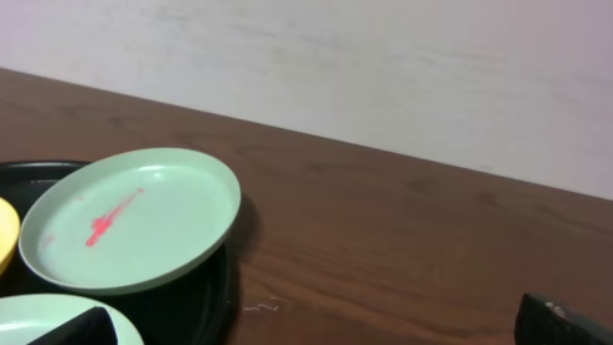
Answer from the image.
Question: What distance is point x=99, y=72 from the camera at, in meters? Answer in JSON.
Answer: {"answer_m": 0.688}

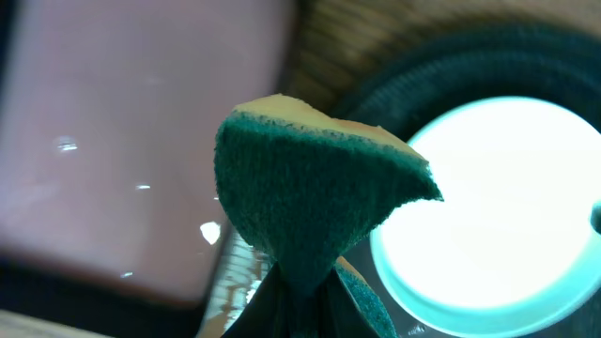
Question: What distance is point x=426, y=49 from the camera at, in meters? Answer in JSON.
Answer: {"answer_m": 0.221}

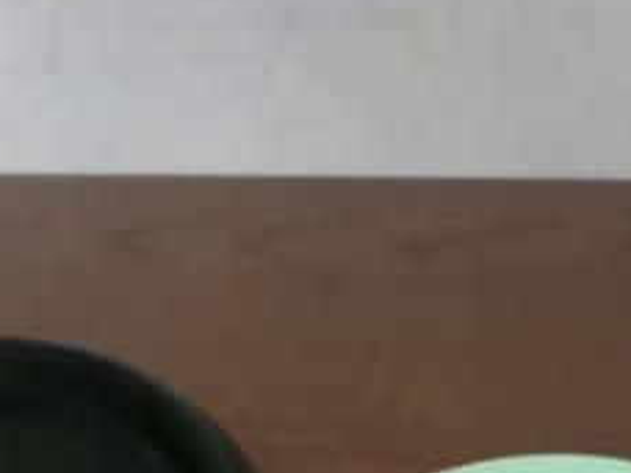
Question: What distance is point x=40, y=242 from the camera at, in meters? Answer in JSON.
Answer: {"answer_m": 0.610}

